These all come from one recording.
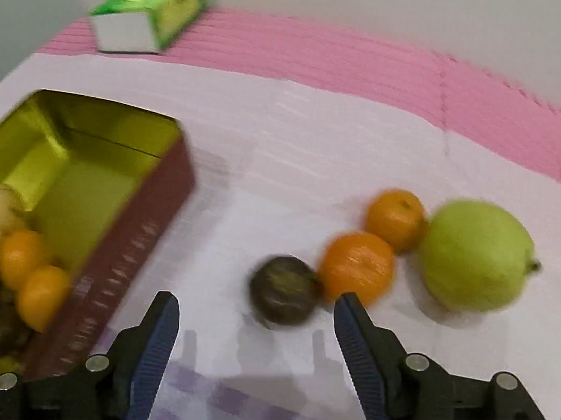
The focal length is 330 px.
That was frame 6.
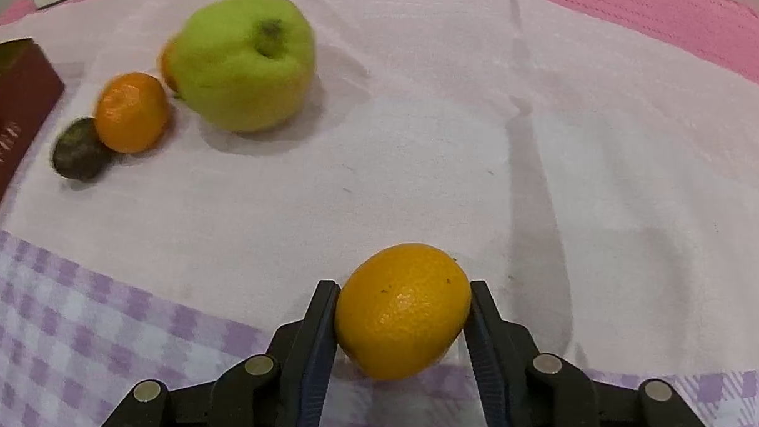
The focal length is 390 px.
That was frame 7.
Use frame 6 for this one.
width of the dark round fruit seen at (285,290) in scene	0.04 m
